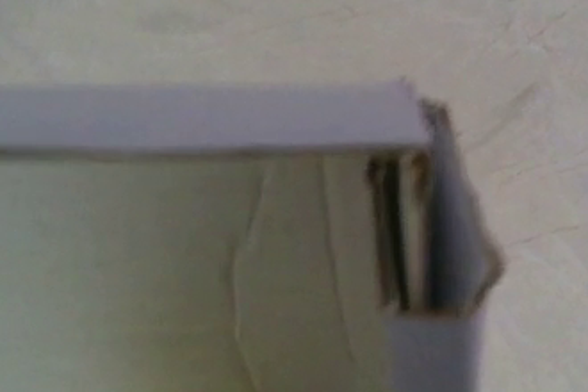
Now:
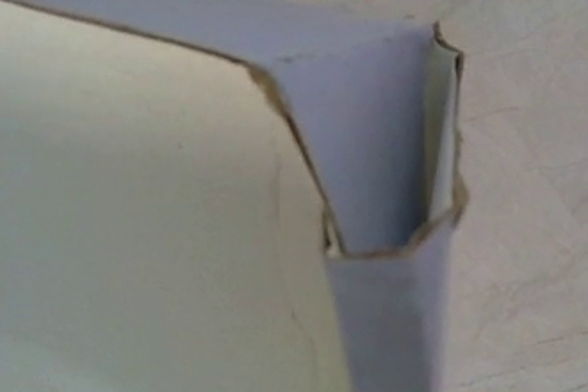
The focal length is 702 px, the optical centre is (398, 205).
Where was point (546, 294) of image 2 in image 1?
out of view
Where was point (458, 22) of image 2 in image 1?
[510, 137]
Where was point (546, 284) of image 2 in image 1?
out of view
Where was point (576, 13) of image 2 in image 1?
out of view
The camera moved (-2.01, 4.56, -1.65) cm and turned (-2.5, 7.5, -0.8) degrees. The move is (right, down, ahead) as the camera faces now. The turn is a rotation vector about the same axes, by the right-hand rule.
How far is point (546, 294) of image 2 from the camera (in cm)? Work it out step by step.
Same point in image 1: out of view, so can't triangulate
Depth ≈ 35.2 cm
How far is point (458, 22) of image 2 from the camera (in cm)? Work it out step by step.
Same point in image 1: (510, 137)
Lens distortion: small
With the camera's turn undone = (510, 137) rotated by (2.5, -7.5, 0.8) degrees = (419, 108)
Disparity in y = 108 − 22 = 86 px
Pixels from centre = 108 − 205 = -97 px
Depth = (focal length × move down − pixels from centre × move ahead) / disparity = (702 × 4.56 − (-97) × (-1.65)) / 86 = (3201.12 − 160.05) / 86 = 3041.07 / 86 = 35.4 cm
